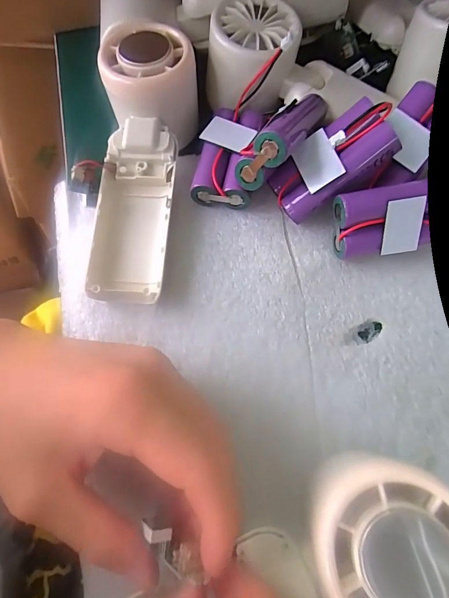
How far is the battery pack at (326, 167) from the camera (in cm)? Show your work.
Edge pixels: (272, 191), (392, 106)
True size: about 8.0 cm
Size in pixels = sqrt((392 - 272)^2 + (191 - 106)^2) = 147 px
Focal length: about 360 px
Depth = focal length * true size / size in pixels = 360 * 8.0 / 147 = 19.6 cm
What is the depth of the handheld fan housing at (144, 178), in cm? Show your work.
Edge pixels: (152, 23), (136, 303)
True size: about 17.8 cm
Size in pixels = sqrt((152 - 136)^2 + (303 - 23)^2) = 280 px
Depth = focal length * true size / size in pixels = 360 * 17.8 / 280 = 22.9 cm
